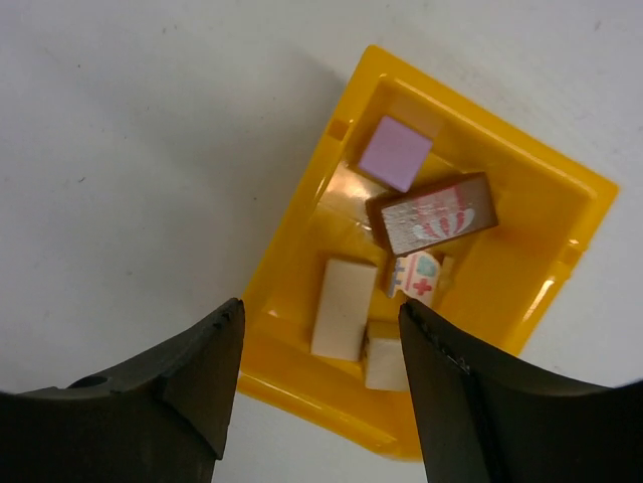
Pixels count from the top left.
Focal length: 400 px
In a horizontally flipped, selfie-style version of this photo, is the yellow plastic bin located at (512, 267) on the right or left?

left

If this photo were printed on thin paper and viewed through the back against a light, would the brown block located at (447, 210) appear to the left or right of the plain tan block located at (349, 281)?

left

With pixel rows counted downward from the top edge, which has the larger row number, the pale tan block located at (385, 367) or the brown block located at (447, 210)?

the pale tan block

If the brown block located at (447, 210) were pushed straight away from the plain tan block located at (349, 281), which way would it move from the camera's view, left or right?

right

